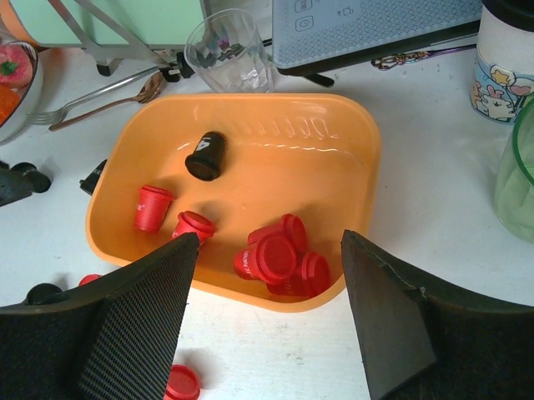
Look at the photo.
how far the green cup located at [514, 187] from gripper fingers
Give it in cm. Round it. That's about 15 centimetres.
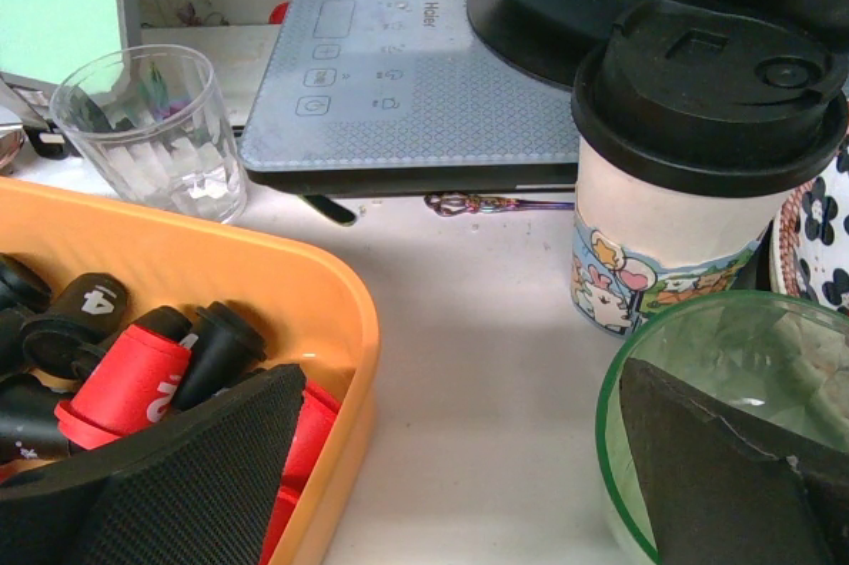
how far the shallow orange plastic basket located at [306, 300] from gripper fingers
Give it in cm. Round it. That's about 11 centimetres.
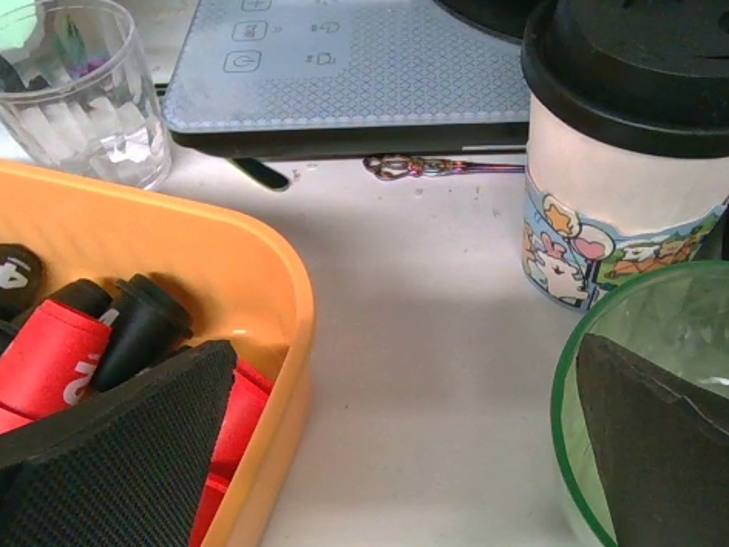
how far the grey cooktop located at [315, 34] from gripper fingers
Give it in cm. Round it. That's about 21 centimetres.
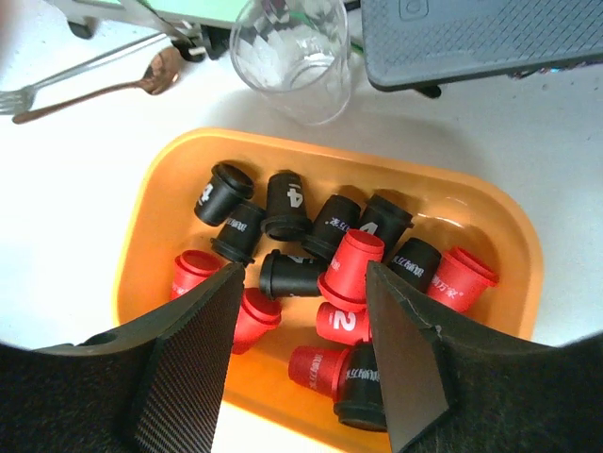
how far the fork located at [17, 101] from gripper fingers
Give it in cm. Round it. That's about 39 centimetres.
